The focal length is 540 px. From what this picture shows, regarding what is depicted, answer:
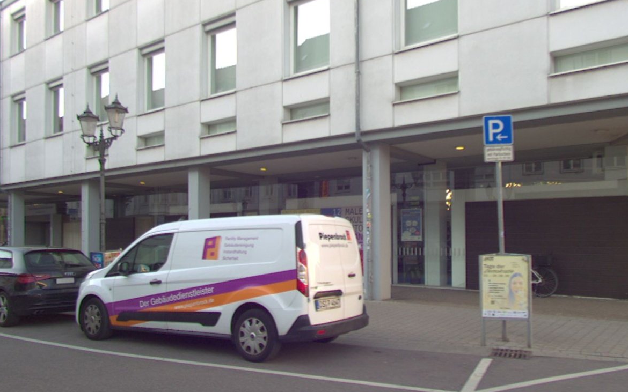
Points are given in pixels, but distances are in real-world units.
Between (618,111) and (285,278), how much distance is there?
6585 mm

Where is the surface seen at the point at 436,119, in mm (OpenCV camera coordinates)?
(2471, -1480, 10766)

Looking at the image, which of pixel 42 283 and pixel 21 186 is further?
pixel 21 186

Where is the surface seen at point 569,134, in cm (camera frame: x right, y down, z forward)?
(525, -122, 1093)

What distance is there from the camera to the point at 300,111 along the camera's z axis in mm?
13540

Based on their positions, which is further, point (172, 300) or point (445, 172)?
point (445, 172)

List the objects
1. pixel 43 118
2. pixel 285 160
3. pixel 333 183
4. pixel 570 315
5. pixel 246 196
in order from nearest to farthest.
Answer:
pixel 570 315 → pixel 285 160 → pixel 333 183 → pixel 43 118 → pixel 246 196

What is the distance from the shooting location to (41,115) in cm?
2174

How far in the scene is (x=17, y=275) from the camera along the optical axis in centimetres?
925

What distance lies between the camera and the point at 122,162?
1785 cm

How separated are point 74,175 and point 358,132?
12747mm

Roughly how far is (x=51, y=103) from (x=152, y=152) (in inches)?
303

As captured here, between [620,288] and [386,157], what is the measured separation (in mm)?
5683

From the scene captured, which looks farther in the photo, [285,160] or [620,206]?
[285,160]

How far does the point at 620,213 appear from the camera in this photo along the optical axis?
11285 millimetres

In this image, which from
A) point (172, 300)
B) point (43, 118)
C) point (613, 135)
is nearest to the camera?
point (172, 300)

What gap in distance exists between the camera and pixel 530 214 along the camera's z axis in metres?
12.5

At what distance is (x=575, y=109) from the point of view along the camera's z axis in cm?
921

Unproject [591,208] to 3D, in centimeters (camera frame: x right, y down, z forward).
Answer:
(611, 27, 1165)

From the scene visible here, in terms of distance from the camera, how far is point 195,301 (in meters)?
6.95

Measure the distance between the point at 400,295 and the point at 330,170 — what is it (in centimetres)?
500

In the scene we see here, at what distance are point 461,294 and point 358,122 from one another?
4.79 metres

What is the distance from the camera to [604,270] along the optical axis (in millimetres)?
11402
